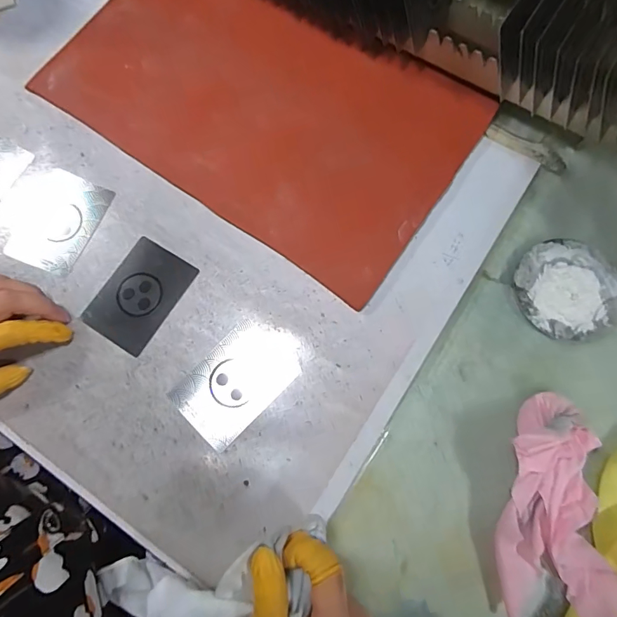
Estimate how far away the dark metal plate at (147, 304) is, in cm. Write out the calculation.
Opposite edges: (170, 252), (107, 339)
Physical span ≈ 8.9 cm
Apparent span = √((170 - 107)² + (339 - 252)²) = 107 px
Focal length ≈ 420 px
Depth = focal length × physical span / apparent span = 420 × 8.9 / 107 = 34.9 cm
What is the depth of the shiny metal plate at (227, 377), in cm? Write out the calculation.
Opposite edges: (192, 426), (285, 333)
Physical span ≈ 10.3 cm
Apparent span = √((285 - 192)² + (426 - 333)²) = 132 px
Depth = focal length × physical span / apparent span = 420 × 10.3 / 132 = 32.8 cm
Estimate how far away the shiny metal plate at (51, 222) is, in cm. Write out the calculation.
Opposite edges: (73, 174), (33, 267)
Physical span ≈ 9.0 cm
Apparent span = √((73 - 33)² + (267 - 174)²) = 101 px
Depth = focal length × physical span / apparent span = 420 × 9.0 / 101 = 37.4 cm
